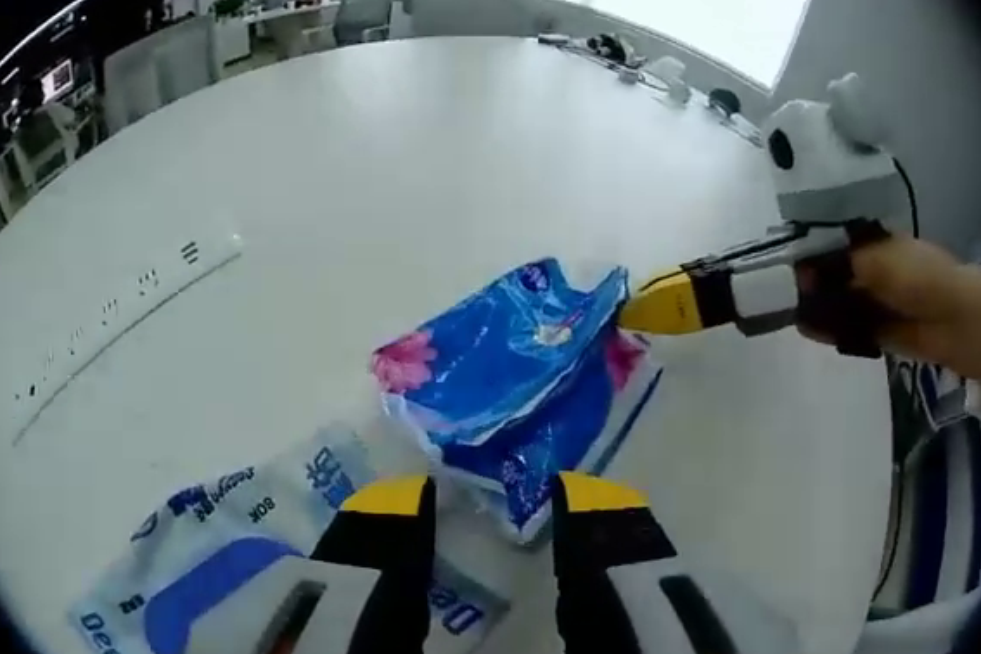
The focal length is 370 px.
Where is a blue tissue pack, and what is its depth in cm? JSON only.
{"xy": [519, 388], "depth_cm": 15.3}
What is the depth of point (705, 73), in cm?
135.7
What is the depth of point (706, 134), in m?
0.615
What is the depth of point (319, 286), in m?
0.200
